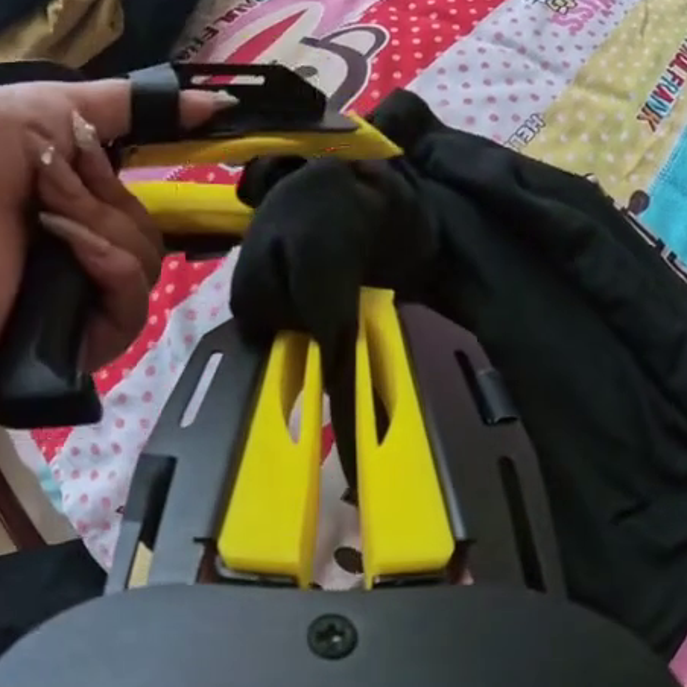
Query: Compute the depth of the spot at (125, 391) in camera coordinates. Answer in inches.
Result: Looks like 12.3 inches.
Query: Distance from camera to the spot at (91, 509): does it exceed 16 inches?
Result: No
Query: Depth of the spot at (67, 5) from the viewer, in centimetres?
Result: Roughly 29.9 centimetres from the viewpoint.
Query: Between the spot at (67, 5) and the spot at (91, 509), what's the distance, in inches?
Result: About 19.3 inches apart.
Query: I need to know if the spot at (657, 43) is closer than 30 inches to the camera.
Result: Yes
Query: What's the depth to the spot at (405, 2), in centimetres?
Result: That's 35.8 centimetres.
